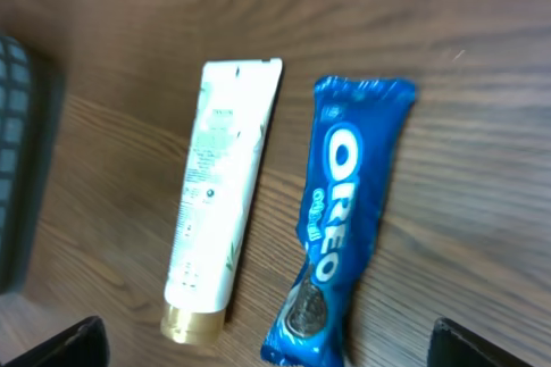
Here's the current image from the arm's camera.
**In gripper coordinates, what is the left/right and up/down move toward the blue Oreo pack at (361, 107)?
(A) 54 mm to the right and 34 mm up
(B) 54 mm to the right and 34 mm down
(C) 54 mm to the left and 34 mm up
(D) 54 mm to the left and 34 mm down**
A

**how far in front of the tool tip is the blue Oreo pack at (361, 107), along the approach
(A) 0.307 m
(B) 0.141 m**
B

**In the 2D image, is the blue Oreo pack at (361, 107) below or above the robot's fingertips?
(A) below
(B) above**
B

